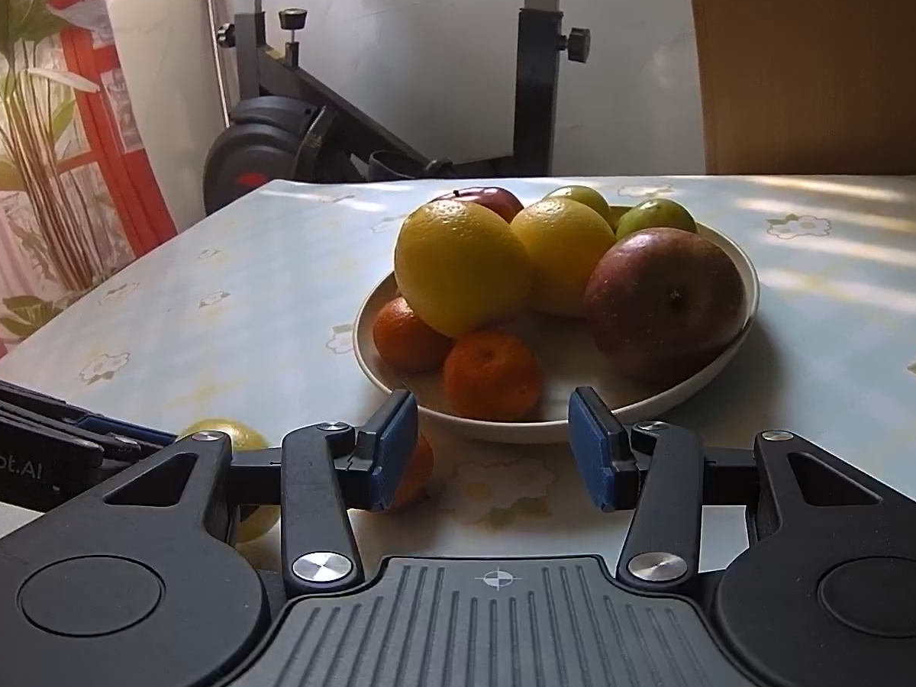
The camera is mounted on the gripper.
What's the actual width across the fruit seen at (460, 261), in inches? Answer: Probably around 2.2 in.
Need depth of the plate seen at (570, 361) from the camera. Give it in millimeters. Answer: Estimated at 254 mm.
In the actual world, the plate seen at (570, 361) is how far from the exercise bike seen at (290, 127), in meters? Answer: roughly 0.917 m
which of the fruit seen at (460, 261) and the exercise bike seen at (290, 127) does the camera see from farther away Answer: It's the exercise bike.
